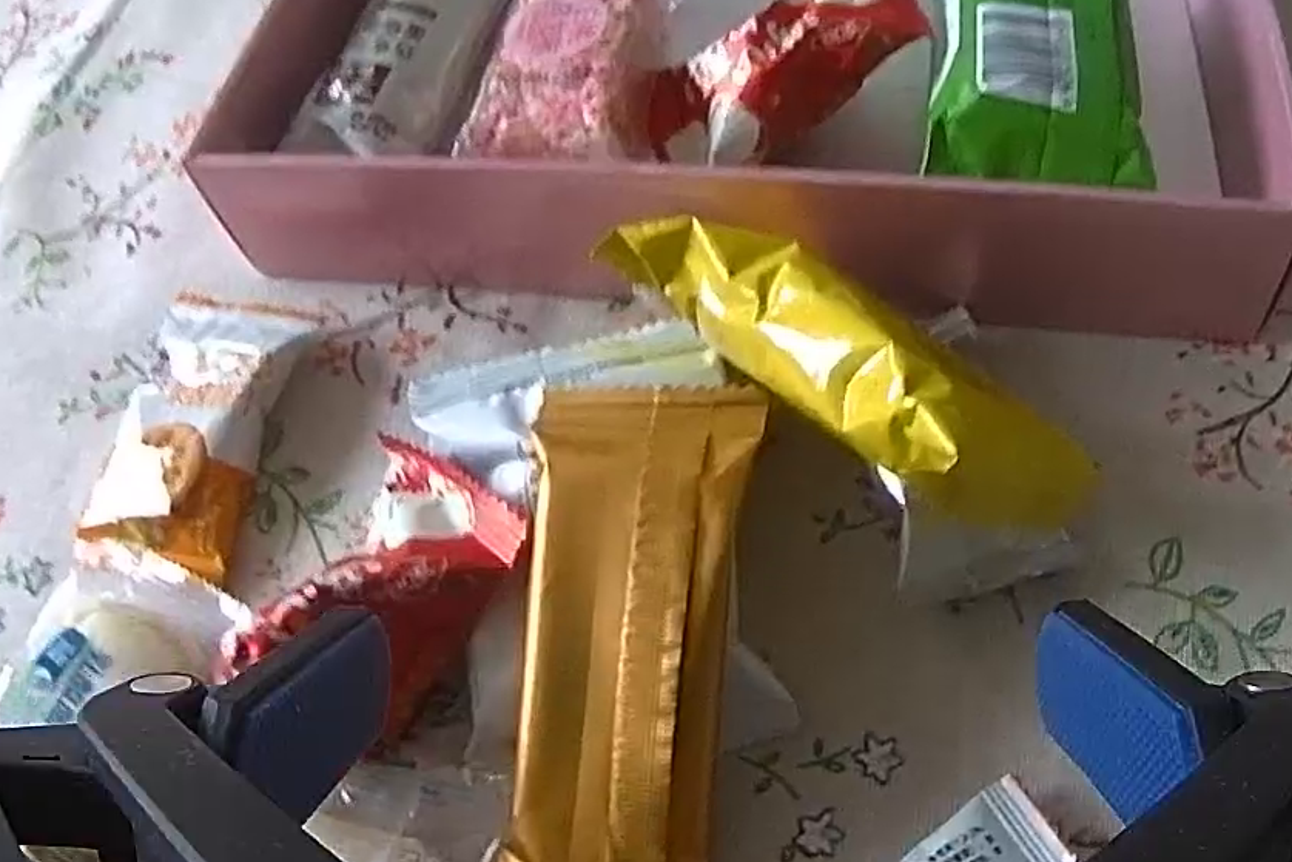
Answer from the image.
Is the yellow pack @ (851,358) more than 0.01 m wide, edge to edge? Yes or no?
yes

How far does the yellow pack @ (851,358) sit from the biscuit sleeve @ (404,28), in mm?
Looks like 171 mm.

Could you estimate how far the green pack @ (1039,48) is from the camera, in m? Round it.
I'd estimate 0.23 m.

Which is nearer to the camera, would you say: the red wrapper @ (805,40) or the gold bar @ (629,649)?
the gold bar

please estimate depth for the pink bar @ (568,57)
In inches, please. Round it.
I'd say 11 in.

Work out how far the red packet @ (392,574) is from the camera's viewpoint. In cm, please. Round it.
It's roughly 19 cm from the lens.

